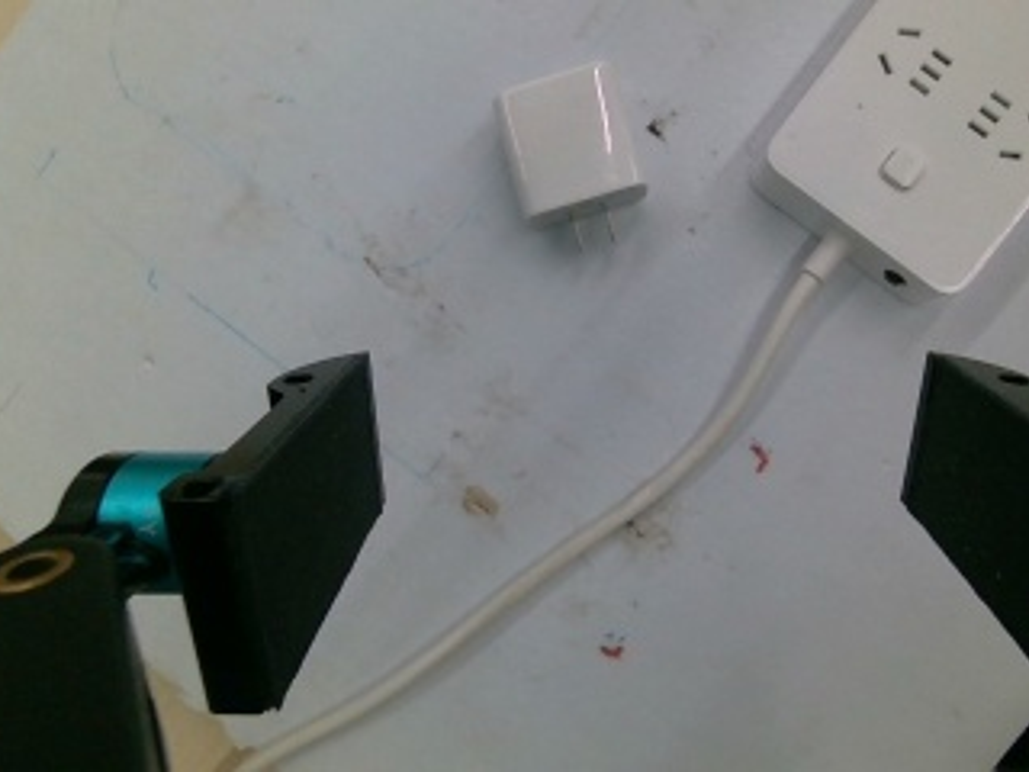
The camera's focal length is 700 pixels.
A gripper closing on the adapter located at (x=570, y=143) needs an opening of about 45 mm.
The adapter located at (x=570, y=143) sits 250 mm from the camera.
